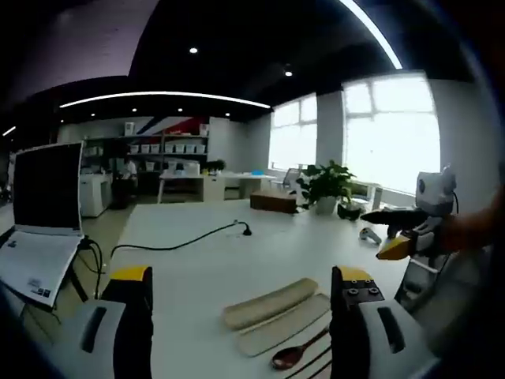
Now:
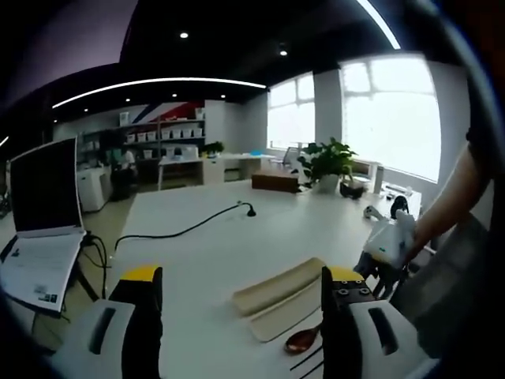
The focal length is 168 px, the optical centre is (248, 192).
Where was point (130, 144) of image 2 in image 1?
[133, 155]
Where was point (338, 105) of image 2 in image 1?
[340, 127]
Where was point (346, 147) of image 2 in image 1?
[345, 169]
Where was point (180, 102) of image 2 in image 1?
[185, 117]
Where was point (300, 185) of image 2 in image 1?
[297, 207]
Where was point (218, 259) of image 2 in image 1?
[211, 275]
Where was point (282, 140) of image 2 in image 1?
[282, 161]
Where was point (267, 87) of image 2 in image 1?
[271, 107]
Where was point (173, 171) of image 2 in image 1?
[173, 186]
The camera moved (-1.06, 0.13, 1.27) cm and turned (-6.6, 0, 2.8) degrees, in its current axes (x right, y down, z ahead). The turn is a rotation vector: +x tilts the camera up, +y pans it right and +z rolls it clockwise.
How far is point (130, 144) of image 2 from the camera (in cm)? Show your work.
Same point in image 1: (133, 155)
Lens distortion: too large to triangulate
Depth: about 445.9 cm
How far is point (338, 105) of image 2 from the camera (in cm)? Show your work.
Same point in image 1: (340, 127)
Lens distortion: too large to triangulate
Depth: about 243.9 cm
